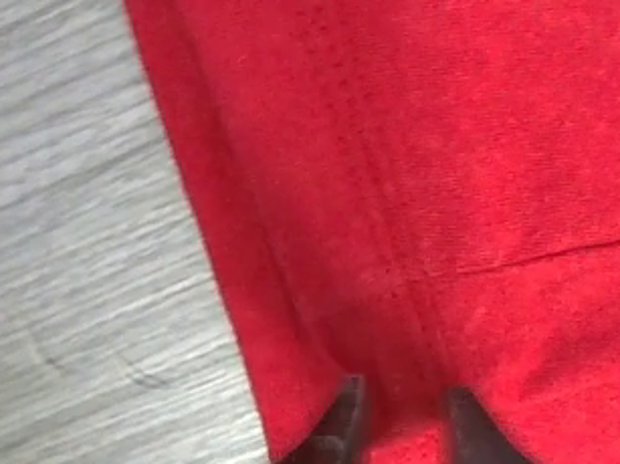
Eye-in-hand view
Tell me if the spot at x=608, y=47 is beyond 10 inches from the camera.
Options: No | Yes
No
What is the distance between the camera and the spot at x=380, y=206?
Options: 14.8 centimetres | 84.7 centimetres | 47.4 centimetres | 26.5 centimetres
14.8 centimetres
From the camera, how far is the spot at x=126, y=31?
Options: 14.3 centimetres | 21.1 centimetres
14.3 centimetres
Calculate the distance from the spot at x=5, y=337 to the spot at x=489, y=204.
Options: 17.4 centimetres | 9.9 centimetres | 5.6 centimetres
9.9 centimetres
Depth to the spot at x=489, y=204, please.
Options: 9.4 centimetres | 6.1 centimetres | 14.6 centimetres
14.6 centimetres
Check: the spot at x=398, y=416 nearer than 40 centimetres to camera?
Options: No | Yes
Yes
